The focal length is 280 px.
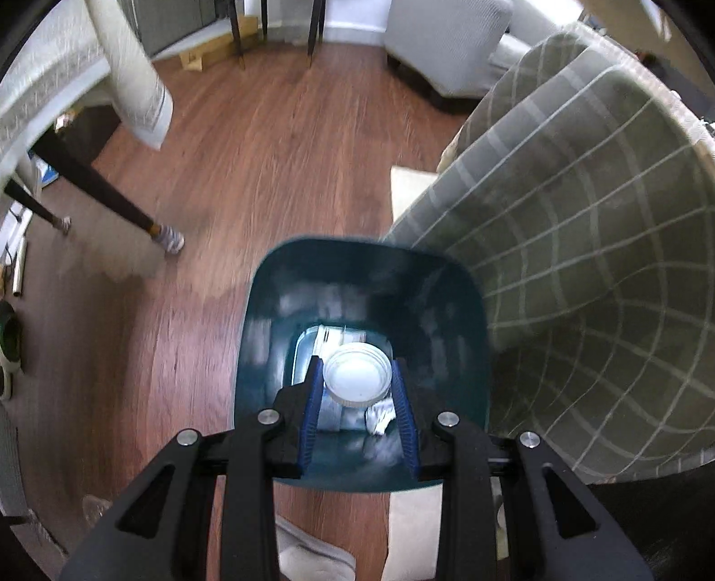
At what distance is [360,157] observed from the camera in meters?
0.688

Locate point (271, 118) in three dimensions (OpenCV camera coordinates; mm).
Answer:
(-267, -539, 720)

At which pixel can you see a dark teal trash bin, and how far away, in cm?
(264,348), 27.5 cm

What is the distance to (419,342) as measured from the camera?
40.4 centimetres

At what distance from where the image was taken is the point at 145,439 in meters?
0.376

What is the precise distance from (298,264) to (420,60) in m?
0.940

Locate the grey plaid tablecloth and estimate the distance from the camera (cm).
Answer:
(586, 244), 12.7 cm

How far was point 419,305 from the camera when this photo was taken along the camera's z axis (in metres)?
0.373

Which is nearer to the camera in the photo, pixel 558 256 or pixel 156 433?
pixel 558 256

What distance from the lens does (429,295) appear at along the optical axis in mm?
338

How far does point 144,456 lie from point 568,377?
69.5cm

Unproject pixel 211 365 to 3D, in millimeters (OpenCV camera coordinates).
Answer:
(-274, 140, 457)

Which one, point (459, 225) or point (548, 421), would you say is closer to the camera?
point (548, 421)

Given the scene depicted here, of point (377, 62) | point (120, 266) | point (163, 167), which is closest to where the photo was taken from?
point (120, 266)

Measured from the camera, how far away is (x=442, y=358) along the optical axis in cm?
32.8

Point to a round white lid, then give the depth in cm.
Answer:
(357,380), 11.9 cm

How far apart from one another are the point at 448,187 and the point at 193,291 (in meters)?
0.510

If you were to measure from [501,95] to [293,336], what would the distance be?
18.92 inches

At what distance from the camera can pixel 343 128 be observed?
28.67 inches

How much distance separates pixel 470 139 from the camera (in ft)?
0.997
